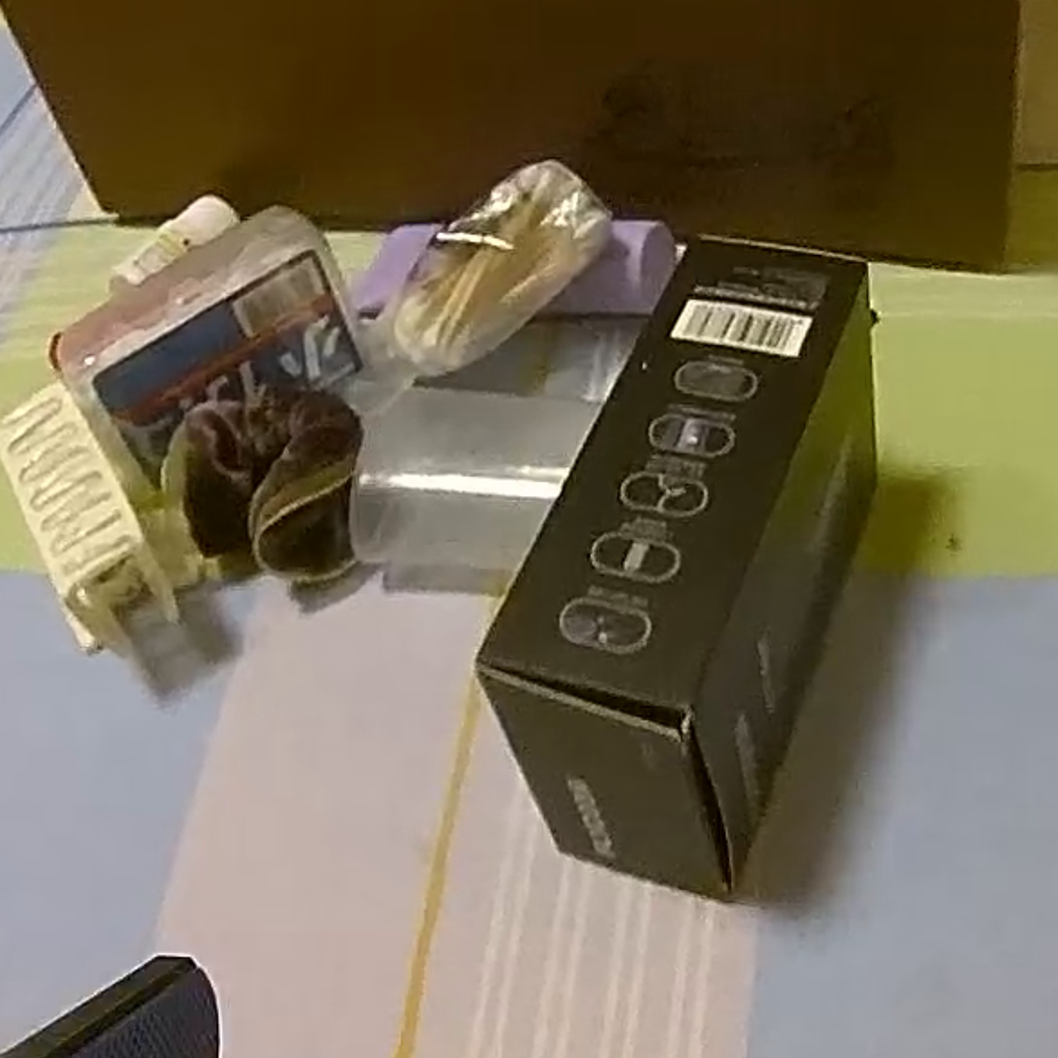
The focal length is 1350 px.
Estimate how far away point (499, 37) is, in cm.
36.9
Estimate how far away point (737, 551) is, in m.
0.254
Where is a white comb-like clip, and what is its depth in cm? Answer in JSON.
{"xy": [82, 520], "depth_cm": 33.3}
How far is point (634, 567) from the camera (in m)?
0.255
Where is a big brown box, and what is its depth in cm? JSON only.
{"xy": [522, 65], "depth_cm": 37.7}
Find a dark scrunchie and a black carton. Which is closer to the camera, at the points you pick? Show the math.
Dark scrunchie: at (278, 472), depth ≈ 34.6 cm
Black carton: at (694, 555), depth ≈ 25.5 cm
Comparison: 25.5 < 34.6
Closer: black carton
